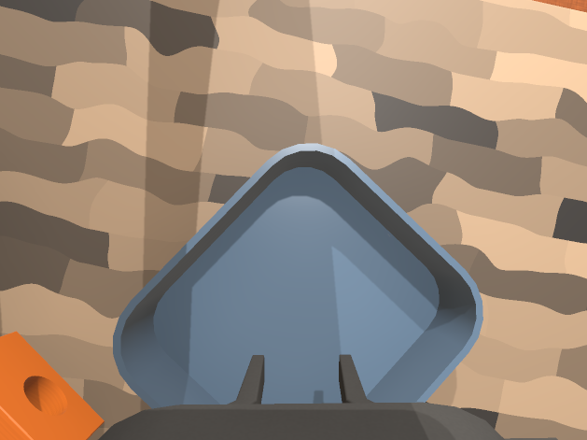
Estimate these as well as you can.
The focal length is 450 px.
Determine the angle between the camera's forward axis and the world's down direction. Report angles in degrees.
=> 2
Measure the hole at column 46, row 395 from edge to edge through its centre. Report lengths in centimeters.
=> 2.3
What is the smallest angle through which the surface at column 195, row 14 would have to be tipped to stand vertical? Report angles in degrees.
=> 90
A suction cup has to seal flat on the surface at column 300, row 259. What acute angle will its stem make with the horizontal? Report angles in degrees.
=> 90
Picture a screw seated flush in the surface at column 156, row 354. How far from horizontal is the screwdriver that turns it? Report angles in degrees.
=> 0
